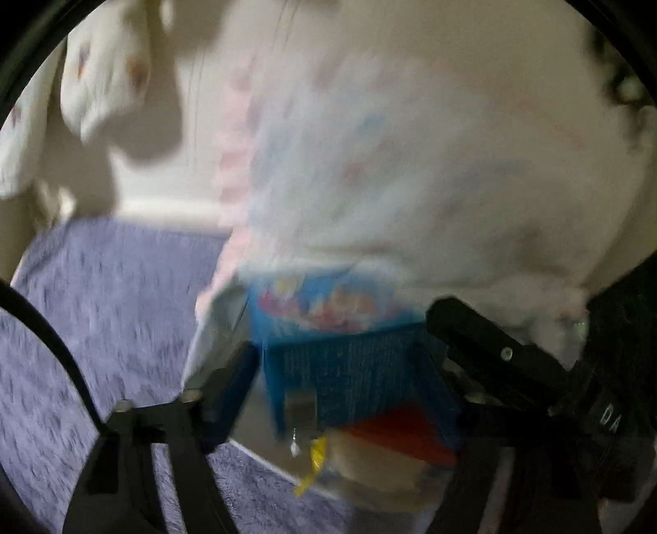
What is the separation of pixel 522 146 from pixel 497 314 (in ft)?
0.806

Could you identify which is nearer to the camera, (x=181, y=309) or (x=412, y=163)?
(x=412, y=163)

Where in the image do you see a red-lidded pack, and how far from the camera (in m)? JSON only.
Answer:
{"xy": [403, 431], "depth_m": 0.134}

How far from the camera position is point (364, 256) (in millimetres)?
239

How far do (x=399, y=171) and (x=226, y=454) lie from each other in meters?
0.292

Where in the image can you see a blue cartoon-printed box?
(341, 329)

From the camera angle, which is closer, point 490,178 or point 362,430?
point 362,430

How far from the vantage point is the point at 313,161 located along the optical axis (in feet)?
0.633

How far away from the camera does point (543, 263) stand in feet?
0.939

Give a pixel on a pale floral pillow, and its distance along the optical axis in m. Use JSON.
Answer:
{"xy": [411, 164], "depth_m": 0.192}

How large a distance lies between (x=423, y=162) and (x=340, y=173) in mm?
73

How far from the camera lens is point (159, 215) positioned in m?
0.339

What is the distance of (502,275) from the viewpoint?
285 millimetres

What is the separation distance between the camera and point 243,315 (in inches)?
8.20

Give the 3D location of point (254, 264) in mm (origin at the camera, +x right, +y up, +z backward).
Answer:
(-64, 13, -198)

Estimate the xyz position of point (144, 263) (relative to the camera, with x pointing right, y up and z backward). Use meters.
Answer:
(-0.262, 0.022, -0.278)

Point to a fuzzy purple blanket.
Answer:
(103, 308)

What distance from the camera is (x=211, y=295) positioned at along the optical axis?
17.0 cm

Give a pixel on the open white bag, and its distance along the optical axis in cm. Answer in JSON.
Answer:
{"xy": [214, 329], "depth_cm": 18.1}

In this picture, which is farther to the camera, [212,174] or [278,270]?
[212,174]

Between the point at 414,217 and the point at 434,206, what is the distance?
0.022 meters

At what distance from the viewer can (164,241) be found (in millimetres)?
312
